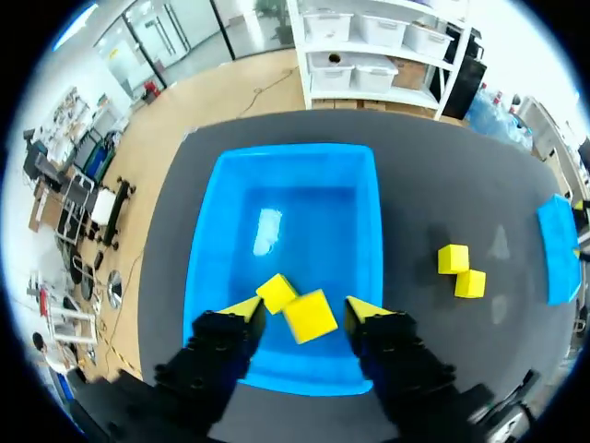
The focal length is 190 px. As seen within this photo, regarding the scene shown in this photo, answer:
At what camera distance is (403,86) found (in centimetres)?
108.0

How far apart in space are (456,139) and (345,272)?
332mm

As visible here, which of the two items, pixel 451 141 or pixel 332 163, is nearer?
pixel 332 163

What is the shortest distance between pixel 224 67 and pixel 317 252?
10.093ft

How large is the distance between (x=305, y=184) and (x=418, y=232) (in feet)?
0.517

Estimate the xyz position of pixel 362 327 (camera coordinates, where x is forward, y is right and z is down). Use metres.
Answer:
(0.081, 0.028, 0.049)

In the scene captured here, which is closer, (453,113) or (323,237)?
(323,237)

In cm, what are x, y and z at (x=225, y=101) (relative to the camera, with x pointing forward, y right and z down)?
(149.3, -76.2, -119.9)

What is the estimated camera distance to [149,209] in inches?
47.76

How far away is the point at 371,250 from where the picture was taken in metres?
0.155

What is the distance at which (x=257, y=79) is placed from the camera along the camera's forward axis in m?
1.554

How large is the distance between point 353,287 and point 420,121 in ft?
1.053

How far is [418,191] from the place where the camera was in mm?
234

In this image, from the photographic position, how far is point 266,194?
255mm

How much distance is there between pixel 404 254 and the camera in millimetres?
210

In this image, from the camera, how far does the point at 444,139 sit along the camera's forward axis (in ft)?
0.855

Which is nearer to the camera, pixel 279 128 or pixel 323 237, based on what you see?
pixel 323 237

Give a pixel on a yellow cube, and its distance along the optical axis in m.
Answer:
(311, 317), 0.138 m
